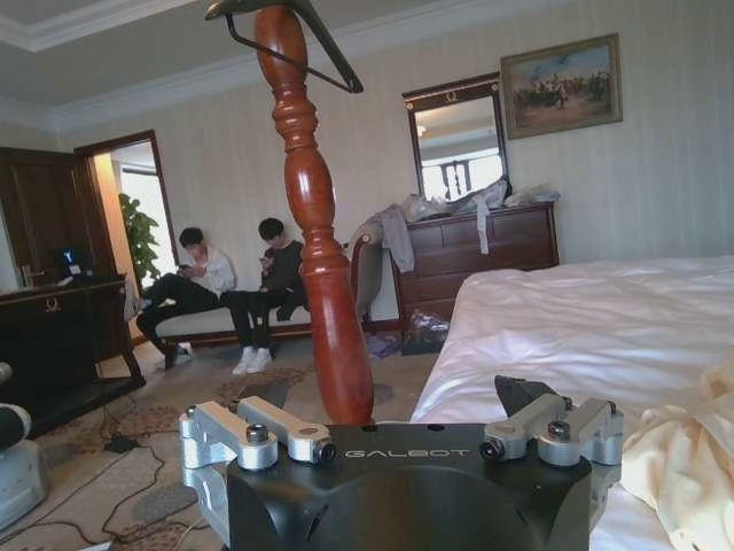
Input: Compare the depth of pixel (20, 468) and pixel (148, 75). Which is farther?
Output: Pixel (148, 75)
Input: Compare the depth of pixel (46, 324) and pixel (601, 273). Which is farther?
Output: Pixel (46, 324)
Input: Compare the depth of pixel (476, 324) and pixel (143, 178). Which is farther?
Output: Pixel (143, 178)
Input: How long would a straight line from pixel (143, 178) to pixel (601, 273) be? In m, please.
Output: 4.37 m
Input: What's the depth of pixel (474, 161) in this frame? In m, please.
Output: 3.55 m
